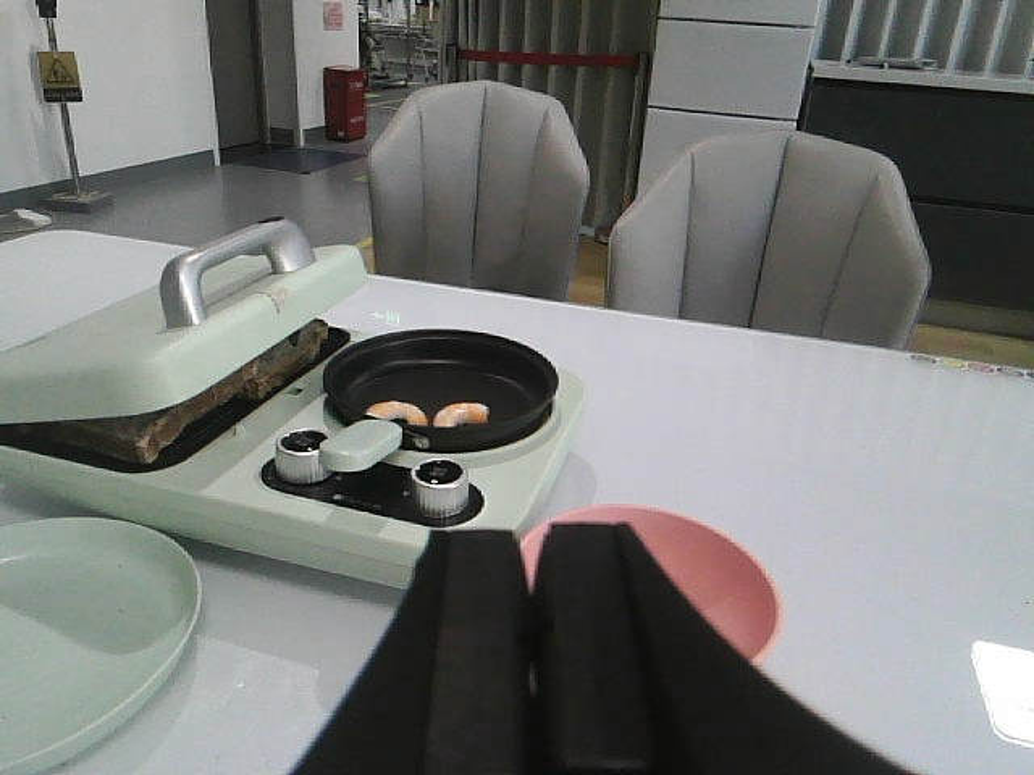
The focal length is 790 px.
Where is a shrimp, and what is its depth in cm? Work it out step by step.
Position in the image: (464, 412)
Edge pixels: (436, 417), (489, 410)
Span in pixels = √((489 - 436)² + (417 - 410)²) = 53 px
Actual span ≈ 3.6 cm
Depth = focal length · actual span / span in pixels = 790 · 3.6 / 53 = 53.7 cm
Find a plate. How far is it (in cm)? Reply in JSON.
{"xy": [99, 593], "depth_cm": 44.4}
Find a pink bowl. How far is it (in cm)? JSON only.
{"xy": [713, 572], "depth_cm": 44.9}
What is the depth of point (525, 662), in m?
0.085
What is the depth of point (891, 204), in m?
1.187
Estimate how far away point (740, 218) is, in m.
1.312
